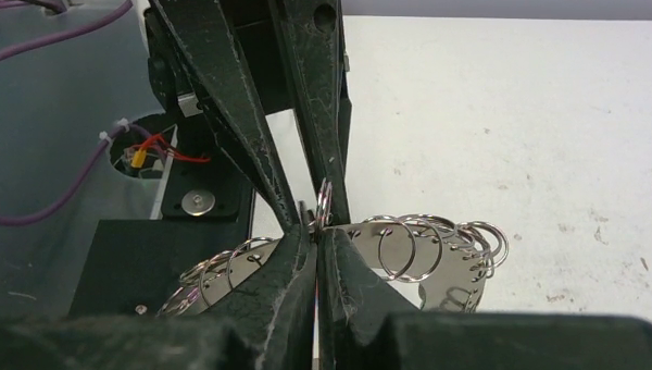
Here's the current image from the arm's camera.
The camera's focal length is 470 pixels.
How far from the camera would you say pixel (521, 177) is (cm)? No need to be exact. 47 cm
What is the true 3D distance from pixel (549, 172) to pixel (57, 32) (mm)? 623 mm
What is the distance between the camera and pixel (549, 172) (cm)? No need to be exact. 48 cm
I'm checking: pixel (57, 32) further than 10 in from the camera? yes
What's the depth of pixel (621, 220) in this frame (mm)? 442 mm
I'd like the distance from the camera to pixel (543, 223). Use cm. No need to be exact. 44 cm
